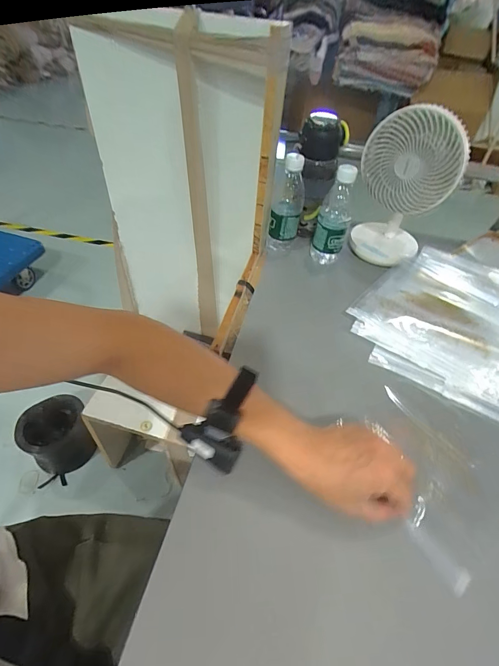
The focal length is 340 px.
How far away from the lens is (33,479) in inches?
38.86

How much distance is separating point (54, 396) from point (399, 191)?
3.433 ft

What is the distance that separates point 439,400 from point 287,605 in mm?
320

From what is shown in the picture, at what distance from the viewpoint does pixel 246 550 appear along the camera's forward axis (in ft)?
1.225

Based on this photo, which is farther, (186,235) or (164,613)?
(186,235)

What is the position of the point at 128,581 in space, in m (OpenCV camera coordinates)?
(-0.154, 0.317, 0.431)

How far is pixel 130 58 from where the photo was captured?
526 mm

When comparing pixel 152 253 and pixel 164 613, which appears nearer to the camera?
pixel 164 613

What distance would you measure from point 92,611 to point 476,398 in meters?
0.562

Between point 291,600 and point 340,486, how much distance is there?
0.145m

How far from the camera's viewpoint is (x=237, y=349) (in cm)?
53.3

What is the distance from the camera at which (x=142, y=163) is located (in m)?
0.817

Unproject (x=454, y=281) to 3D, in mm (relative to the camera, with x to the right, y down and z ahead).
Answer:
(354, -90, 585)

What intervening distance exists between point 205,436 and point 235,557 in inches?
5.45

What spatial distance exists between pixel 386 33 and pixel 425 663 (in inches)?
112.42

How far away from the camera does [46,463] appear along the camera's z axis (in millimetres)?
1004

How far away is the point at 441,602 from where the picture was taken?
1.091ft

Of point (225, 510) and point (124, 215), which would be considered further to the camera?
point (124, 215)

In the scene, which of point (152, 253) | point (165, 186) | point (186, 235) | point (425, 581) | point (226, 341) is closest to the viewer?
point (425, 581)

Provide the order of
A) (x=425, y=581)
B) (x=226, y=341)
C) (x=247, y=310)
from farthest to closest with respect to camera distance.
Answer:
(x=247, y=310), (x=226, y=341), (x=425, y=581)

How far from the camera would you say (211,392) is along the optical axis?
1.162 ft

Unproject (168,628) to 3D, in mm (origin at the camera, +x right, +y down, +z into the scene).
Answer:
(-83, 302, 346)

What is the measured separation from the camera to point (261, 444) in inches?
13.44
